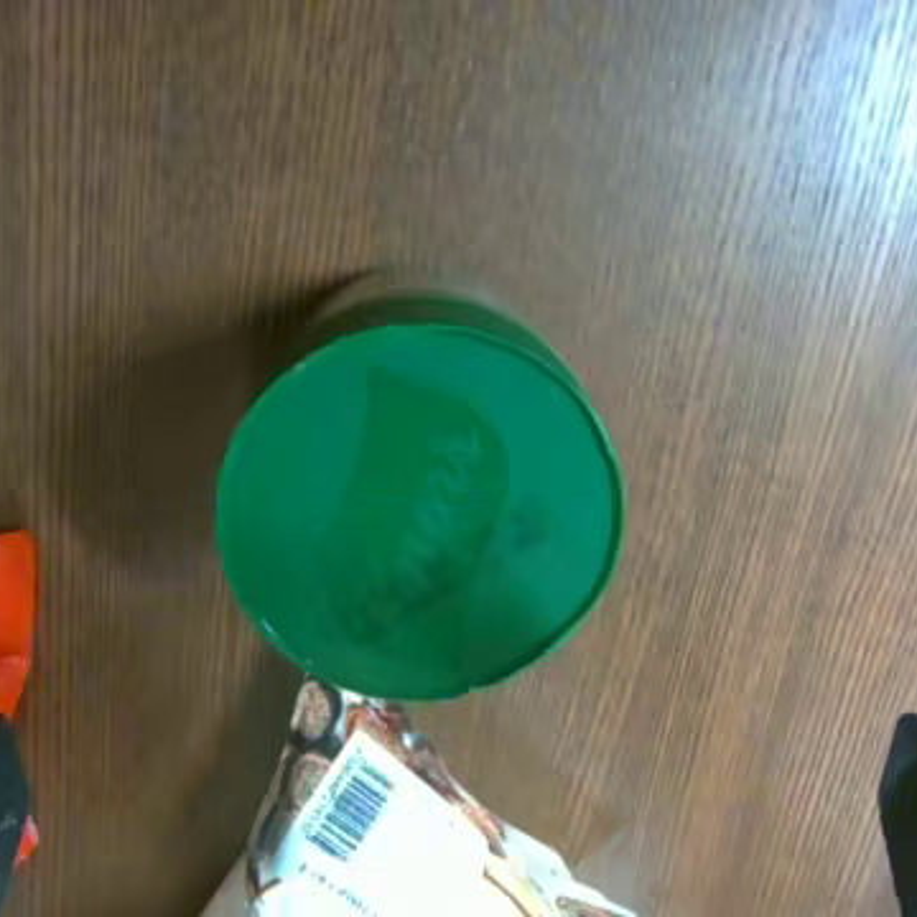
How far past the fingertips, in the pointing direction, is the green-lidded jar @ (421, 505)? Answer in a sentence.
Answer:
In the pointing direction, the distance still to close between the jaws and the green-lidded jar @ (421, 505) is 45 mm.
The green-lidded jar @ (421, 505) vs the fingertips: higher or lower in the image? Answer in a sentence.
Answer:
The green-lidded jar @ (421, 505) is higher in the image.
